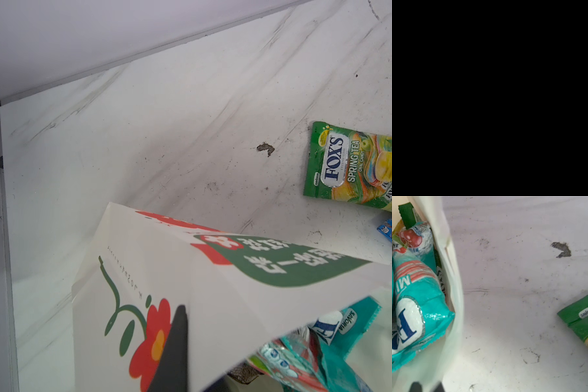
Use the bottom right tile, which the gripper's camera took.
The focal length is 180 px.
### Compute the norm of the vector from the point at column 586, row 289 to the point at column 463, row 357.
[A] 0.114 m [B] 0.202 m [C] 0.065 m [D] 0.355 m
B

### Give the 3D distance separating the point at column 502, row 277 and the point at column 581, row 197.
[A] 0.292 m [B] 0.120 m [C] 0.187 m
C

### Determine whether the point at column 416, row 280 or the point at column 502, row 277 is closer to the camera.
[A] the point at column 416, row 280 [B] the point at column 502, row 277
A

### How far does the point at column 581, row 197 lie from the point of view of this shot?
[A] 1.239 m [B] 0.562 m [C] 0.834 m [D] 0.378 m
D

